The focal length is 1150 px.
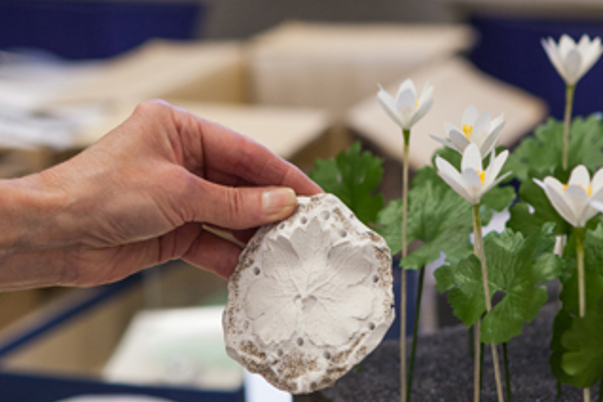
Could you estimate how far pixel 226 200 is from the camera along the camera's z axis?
746 millimetres

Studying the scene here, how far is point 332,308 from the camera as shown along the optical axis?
719 millimetres

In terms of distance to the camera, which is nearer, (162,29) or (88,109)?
(88,109)

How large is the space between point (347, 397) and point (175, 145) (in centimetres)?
21

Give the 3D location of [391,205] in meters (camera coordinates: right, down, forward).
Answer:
(0.06, 0.00, 0.78)

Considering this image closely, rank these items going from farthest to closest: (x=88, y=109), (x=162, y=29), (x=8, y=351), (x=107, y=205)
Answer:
1. (x=162, y=29)
2. (x=88, y=109)
3. (x=8, y=351)
4. (x=107, y=205)

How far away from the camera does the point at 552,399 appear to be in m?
0.76

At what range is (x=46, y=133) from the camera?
1.43 metres

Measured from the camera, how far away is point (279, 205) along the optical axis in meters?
0.73

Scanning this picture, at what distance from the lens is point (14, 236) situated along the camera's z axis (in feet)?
2.51

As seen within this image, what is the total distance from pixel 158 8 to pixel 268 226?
2670 millimetres

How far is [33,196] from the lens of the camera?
76cm

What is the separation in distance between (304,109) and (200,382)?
1.74 ft

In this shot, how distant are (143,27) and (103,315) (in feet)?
6.56

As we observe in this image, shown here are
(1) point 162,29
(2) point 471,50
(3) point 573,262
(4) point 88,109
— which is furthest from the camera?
(1) point 162,29

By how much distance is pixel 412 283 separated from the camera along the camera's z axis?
112 cm

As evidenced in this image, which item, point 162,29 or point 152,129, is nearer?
point 152,129

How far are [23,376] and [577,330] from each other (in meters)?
0.72

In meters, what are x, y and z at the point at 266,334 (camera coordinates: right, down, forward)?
(-0.02, 0.08, 0.72)

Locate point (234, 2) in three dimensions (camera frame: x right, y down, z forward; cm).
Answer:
(-15, -43, 251)

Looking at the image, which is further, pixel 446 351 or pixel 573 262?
pixel 446 351

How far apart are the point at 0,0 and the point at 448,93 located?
7.61ft

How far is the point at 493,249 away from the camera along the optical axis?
26.0 inches
